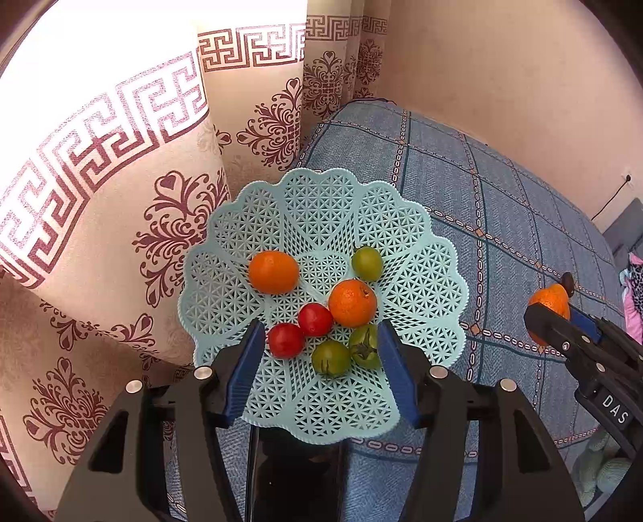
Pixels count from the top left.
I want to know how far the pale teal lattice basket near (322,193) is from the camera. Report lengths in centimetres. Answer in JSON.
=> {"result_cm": 22.7}
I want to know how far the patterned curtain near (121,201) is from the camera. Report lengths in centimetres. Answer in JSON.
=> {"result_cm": 11.2}
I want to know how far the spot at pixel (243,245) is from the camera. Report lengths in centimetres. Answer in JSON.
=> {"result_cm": 20.9}
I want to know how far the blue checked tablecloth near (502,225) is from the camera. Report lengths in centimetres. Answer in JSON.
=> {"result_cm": 27.9}
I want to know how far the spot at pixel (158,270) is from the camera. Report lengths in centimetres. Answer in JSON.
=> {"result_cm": 16.8}
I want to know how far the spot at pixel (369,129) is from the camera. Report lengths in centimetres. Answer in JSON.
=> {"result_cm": 34.4}
